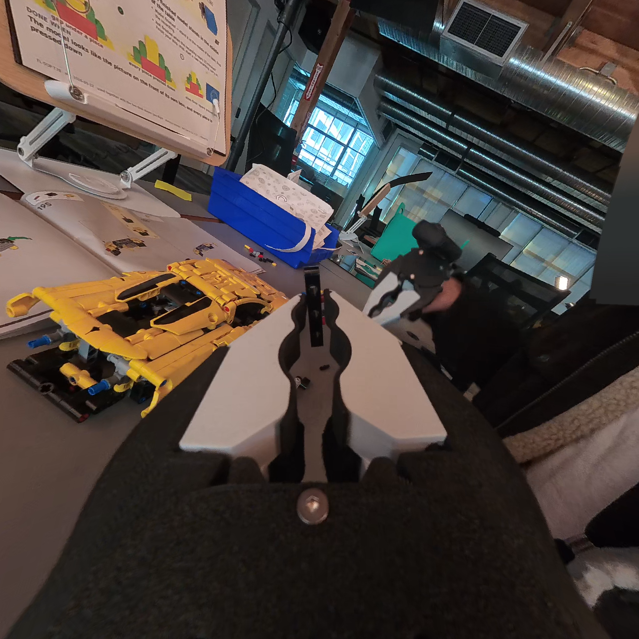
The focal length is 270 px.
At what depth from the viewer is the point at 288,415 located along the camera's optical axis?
0.071 meters

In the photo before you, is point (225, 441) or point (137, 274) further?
point (137, 274)

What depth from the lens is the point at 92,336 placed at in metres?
0.159

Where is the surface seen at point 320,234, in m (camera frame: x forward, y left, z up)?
(0.706, -0.004, 0.224)

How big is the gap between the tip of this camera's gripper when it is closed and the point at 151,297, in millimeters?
142

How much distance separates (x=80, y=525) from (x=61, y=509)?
0.127 metres

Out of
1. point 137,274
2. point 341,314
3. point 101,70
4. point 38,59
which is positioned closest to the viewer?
point 341,314

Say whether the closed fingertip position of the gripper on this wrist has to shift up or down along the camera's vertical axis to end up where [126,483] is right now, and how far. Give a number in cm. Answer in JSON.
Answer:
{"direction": "down", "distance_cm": 4.9}

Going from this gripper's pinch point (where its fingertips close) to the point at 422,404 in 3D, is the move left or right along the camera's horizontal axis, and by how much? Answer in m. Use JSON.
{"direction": "right", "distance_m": 0.028}

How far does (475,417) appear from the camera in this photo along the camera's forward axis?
71 mm

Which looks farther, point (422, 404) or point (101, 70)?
point (101, 70)

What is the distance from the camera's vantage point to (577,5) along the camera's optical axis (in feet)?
7.456

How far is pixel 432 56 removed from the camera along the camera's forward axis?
3.024 m

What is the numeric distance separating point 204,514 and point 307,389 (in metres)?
0.251

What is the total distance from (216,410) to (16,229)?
1.054 feet

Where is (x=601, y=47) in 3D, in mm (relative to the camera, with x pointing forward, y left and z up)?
(2778, -2926, 2823)

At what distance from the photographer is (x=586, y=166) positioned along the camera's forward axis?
13.855ft

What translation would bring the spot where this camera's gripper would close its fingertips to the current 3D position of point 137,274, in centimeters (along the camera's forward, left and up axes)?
(8.2, 15.9, 2.5)

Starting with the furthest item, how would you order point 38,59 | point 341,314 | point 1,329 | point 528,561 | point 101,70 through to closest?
1. point 101,70
2. point 38,59
3. point 1,329
4. point 341,314
5. point 528,561

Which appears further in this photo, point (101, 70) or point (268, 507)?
point (101, 70)

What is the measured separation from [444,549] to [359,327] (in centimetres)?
7.0

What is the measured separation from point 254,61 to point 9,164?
18.566 ft

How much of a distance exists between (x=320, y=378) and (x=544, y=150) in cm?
610.0

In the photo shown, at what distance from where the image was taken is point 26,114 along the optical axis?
2222mm

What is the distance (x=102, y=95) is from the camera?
1.026ft

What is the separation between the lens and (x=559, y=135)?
399.2 centimetres

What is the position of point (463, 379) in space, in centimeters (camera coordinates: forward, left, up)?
(43.3, -23.2, -9.8)
